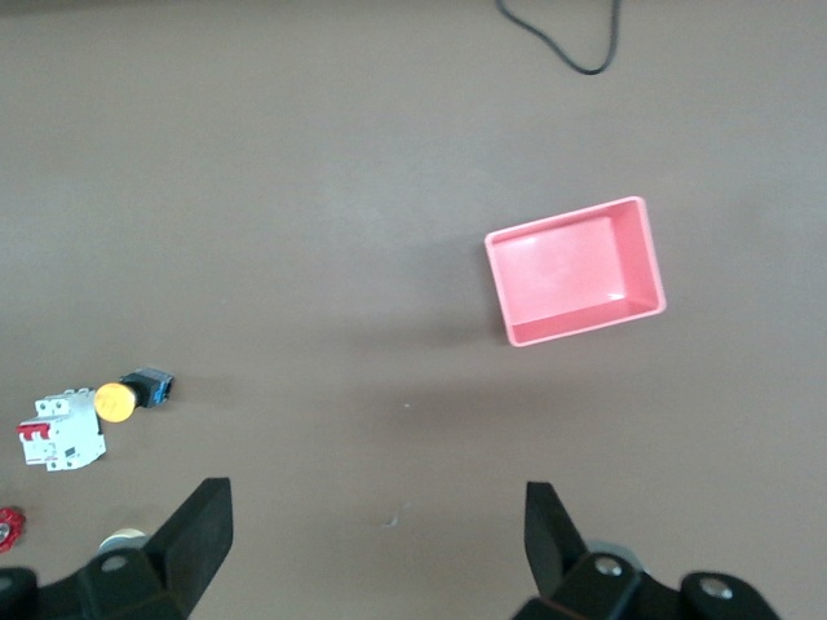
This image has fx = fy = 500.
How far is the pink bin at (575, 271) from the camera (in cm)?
47.5
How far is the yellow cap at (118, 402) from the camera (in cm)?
48.8
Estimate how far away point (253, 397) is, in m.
0.553
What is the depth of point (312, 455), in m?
0.556
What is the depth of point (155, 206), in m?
0.535
